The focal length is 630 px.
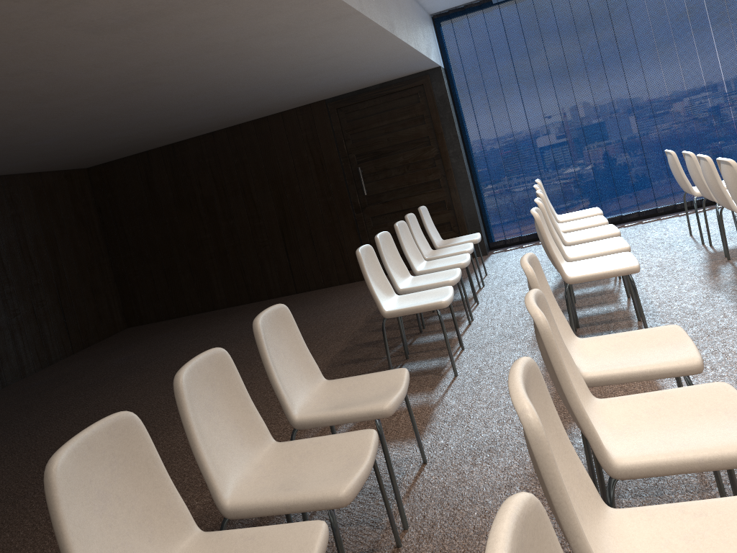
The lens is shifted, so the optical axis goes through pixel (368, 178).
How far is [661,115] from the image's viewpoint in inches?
296

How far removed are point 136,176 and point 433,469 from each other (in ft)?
24.3

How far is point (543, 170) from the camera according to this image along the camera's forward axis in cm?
792

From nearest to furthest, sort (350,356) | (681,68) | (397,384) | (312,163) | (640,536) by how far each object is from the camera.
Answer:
(640,536)
(397,384)
(350,356)
(681,68)
(312,163)

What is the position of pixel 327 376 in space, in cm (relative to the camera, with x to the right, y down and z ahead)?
(-30, 145, 464)

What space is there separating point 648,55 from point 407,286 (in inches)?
183

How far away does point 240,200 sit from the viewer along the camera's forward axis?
8.77 metres

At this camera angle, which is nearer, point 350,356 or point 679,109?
point 350,356

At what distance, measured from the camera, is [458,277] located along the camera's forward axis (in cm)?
477

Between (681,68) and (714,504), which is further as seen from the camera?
(681,68)

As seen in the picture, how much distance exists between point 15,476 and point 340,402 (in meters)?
2.84

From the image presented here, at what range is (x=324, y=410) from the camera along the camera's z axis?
8.55ft

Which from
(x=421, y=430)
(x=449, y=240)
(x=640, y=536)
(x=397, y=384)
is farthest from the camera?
(x=449, y=240)

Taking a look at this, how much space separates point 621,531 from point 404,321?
431cm

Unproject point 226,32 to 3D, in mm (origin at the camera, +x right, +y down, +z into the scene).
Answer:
(-903, -929, 4007)

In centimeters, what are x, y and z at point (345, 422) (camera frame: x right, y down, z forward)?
(-9, 97, 252)

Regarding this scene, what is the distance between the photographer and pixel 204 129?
8398mm

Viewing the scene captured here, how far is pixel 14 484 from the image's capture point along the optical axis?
4.02m

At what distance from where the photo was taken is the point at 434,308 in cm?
402

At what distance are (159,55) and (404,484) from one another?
2.97 meters

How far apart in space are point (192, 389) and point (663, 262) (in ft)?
15.1

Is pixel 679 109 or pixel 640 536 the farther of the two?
pixel 679 109

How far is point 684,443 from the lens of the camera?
169 centimetres
